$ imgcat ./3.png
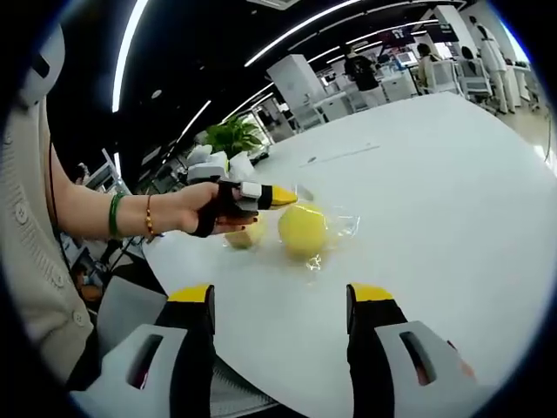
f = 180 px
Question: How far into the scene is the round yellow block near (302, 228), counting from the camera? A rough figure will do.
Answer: 26 cm

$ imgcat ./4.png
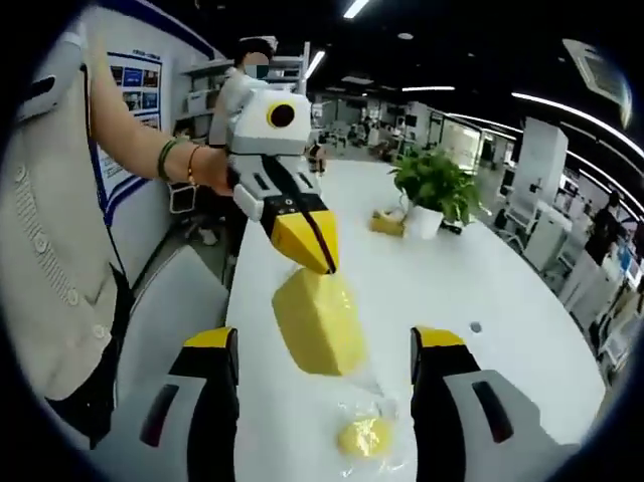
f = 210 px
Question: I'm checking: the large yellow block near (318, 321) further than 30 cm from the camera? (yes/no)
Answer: no

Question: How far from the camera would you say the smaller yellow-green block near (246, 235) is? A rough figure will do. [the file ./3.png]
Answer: 38 cm

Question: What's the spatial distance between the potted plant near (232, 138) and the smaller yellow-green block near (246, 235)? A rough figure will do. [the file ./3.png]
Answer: 63 cm

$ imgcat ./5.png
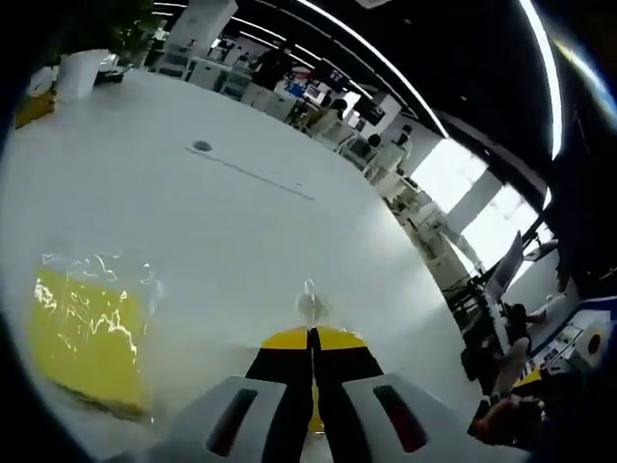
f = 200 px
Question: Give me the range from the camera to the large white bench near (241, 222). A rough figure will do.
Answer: 25 cm

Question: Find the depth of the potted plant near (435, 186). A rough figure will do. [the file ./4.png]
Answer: 63 cm

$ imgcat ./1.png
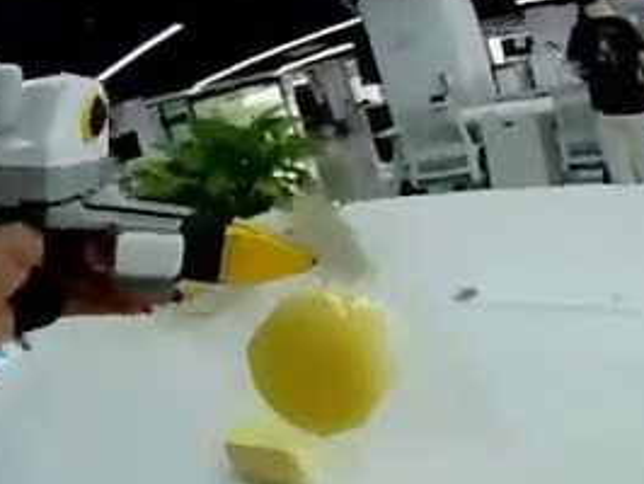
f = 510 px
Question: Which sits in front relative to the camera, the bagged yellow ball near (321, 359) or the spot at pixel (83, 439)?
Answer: the bagged yellow ball near (321, 359)

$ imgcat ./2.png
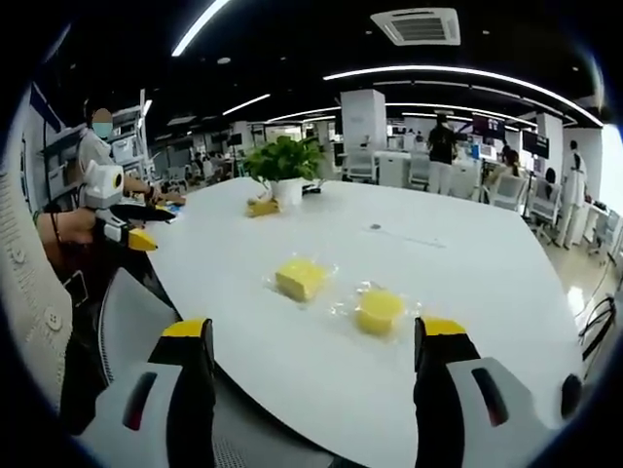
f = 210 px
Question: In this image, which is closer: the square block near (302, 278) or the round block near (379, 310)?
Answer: the round block

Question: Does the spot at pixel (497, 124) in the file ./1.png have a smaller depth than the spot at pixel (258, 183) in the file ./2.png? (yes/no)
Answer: no

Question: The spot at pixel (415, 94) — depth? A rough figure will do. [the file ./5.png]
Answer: 340 cm

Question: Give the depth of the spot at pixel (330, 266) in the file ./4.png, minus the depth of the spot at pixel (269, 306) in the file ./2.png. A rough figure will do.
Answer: -25 cm

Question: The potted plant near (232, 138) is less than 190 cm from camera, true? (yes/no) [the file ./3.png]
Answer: yes

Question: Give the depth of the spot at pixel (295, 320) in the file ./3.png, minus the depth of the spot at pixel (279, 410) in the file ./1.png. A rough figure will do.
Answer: -7 cm

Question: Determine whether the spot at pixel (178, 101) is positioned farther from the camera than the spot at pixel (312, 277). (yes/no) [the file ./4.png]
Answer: yes

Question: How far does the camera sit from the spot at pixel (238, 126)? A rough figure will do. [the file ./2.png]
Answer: 537 cm

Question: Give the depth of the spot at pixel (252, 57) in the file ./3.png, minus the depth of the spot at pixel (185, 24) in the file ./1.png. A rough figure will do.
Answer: -205 cm

